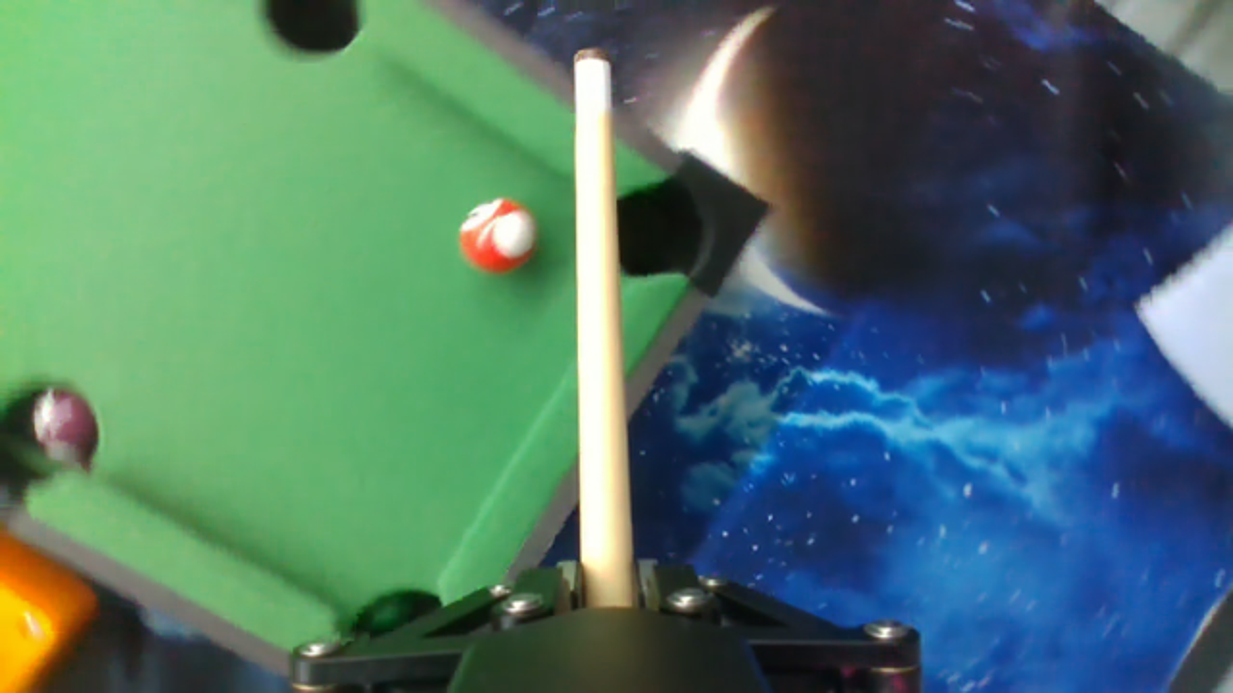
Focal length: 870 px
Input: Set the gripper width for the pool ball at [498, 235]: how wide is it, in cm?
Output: 2.7 cm.
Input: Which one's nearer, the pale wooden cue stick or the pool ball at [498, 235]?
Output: The pale wooden cue stick.
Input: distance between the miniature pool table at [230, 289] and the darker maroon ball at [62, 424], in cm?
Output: 7.6 cm.
